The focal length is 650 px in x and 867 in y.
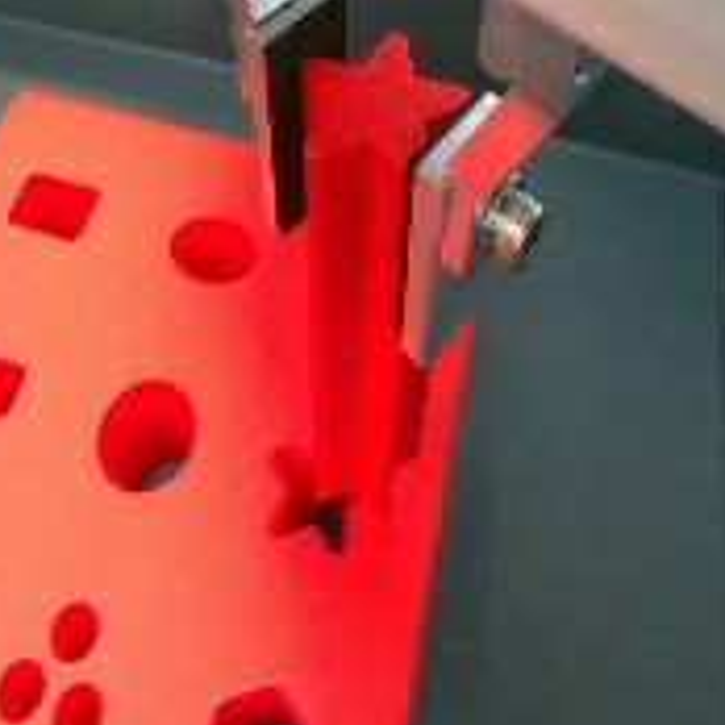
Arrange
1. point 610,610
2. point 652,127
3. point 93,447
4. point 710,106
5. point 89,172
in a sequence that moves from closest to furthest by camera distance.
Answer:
1. point 710,106
2. point 93,447
3. point 610,610
4. point 89,172
5. point 652,127

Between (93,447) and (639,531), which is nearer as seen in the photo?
(93,447)

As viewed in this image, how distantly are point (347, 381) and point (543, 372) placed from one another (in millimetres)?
181

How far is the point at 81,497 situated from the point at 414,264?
15.7cm

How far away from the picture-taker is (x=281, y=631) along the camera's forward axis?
0.678 feet

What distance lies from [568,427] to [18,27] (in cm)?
38.0

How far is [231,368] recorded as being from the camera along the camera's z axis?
248 millimetres

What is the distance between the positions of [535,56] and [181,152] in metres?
0.226

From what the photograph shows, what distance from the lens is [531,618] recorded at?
0.264 metres

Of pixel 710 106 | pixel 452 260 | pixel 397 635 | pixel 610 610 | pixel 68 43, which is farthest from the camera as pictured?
pixel 68 43

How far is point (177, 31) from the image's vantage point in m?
0.391

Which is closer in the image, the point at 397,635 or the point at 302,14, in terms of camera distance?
the point at 302,14

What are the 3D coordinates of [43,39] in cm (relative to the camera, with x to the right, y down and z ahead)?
(-20.2, -15.4, 40.4)

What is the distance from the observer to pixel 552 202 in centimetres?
35.9

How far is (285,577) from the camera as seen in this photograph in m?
0.214

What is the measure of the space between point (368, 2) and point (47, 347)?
0.702 ft

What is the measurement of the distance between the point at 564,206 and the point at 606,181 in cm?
2.9

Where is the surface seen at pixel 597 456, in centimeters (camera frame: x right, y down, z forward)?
(10.5, 3.2, 29.5)

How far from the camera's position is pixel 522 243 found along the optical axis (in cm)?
11.1

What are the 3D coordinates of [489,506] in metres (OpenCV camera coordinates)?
(0.055, 0.047, 0.283)

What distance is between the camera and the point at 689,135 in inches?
14.17

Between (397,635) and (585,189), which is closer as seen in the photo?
(397,635)

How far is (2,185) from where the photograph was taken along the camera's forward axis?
284 mm
